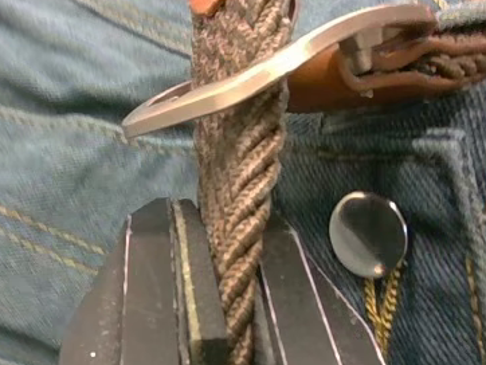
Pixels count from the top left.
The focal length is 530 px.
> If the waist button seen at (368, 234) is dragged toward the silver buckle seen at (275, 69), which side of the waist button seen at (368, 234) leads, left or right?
Left
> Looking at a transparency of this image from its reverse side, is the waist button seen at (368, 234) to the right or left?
Left
